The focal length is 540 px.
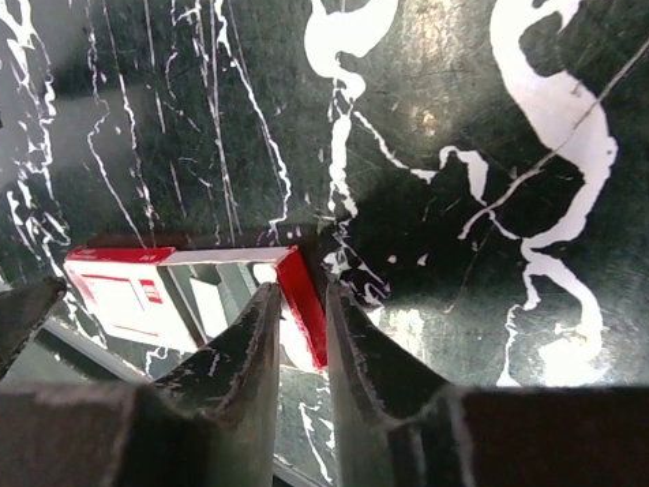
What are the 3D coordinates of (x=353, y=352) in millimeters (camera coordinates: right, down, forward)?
(5, 19, 94)

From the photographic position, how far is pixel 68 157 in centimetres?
19.7

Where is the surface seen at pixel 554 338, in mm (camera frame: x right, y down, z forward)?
(51, 21, 120)

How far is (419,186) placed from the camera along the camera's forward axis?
0.387 ft

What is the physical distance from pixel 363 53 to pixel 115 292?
144 millimetres

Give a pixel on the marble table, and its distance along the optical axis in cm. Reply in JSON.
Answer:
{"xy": [450, 25], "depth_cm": 9.6}

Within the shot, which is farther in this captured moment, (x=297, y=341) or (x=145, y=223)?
(x=145, y=223)

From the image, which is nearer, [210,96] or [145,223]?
[210,96]

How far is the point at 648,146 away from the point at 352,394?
0.209 feet

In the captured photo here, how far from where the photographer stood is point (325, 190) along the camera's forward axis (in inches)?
5.28

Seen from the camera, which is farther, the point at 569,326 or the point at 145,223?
the point at 145,223

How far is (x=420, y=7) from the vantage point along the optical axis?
9.7 centimetres

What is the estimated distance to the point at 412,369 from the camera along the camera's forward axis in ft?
0.286

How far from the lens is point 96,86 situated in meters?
0.165

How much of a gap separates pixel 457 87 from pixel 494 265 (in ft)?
0.132

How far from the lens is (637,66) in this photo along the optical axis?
8.4 cm

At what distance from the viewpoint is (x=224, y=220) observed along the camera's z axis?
16.4cm

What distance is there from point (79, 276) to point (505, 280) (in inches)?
6.74
